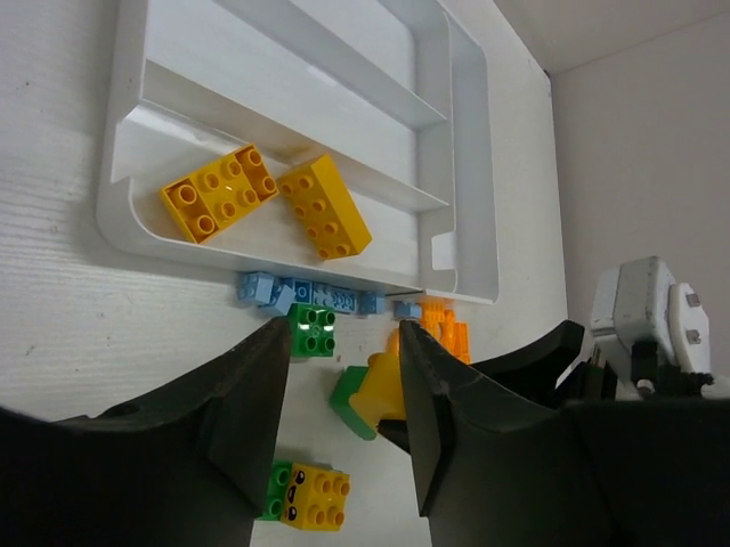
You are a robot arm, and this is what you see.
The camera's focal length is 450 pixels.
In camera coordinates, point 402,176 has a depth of 39 centimeters.
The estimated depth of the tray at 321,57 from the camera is 31 centimeters.
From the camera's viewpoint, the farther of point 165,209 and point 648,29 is point 648,29.
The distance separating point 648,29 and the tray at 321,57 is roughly 69 centimeters.
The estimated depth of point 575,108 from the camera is 81 centimeters.
